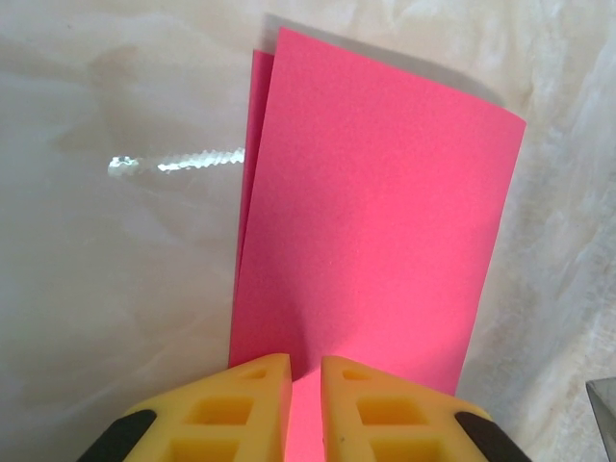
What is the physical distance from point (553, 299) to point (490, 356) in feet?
0.200

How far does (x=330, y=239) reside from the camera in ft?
0.307

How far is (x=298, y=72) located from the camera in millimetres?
78

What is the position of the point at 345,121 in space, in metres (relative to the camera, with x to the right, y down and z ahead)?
(0.010, -0.026, 0.089)

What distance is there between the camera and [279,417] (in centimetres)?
7.1

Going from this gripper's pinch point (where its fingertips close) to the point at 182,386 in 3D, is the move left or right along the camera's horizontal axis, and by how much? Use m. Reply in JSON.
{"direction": "left", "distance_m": 0.026}

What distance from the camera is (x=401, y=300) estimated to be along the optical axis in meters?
0.116

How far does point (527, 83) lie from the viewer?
0.133 meters

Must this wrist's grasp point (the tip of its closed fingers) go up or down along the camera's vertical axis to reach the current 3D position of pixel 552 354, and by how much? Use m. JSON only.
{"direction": "down", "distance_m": 0.034}

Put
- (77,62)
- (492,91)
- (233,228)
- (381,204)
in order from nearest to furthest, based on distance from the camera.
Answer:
(77,62) → (233,228) → (381,204) → (492,91)

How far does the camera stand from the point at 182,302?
0.245 ft

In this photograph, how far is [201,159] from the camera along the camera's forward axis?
0.232 ft

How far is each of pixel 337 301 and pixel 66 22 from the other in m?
0.079

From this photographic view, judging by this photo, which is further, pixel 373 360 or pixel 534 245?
pixel 534 245

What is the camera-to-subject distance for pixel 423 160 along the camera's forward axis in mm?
108

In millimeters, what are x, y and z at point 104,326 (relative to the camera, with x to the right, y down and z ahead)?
(-35, 16, 67)

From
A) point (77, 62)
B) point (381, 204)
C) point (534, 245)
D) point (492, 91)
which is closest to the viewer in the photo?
point (77, 62)

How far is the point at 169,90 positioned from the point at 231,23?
0.017 m

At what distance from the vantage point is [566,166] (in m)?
0.168

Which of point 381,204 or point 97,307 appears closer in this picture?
point 97,307

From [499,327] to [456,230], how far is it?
0.215ft

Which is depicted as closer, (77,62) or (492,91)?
(77,62)

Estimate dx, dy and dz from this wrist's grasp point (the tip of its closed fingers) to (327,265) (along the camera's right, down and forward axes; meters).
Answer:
(0.006, -0.027, 0.001)

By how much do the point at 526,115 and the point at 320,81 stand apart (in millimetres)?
97

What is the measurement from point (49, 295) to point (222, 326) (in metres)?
0.033

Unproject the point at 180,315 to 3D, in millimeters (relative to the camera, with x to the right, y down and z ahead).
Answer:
(-24, 16, 75)

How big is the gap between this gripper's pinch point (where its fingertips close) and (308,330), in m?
0.010
